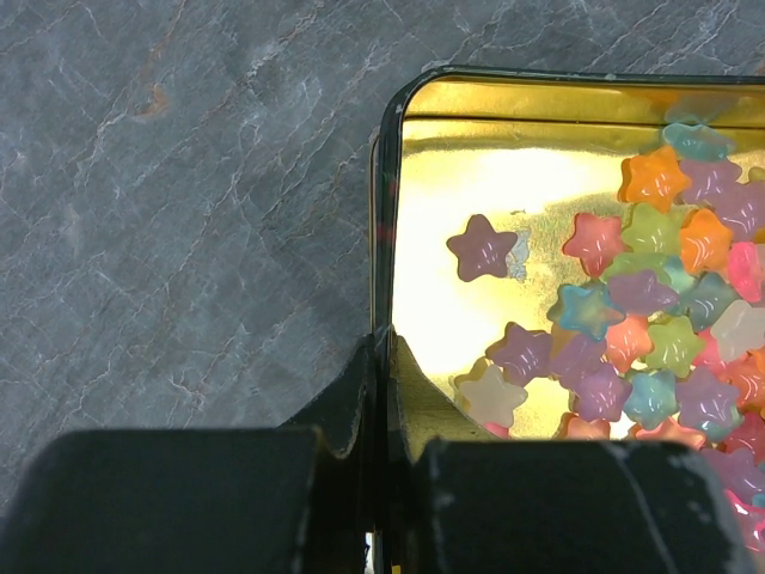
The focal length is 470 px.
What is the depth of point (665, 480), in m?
0.032
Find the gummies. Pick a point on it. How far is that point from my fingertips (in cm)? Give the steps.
Where the fingertips would meet: pixel (384, 347), depth ≈ 14.9 cm
Gummies: pixel (669, 323), depth ≈ 16.0 cm
Forward = object depth - fingertip depth = 16.0 - 14.9 = 1.1 cm
Right of the fingertips ≈ 9.8 cm
Down from the fingertips ≈ -0.7 cm
Straight-line distance = √(forward² + right² + down²) = √(1.1² + 9.8² + (-0.7)²) = 9.9 cm
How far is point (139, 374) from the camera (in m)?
0.237
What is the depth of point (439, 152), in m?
0.160
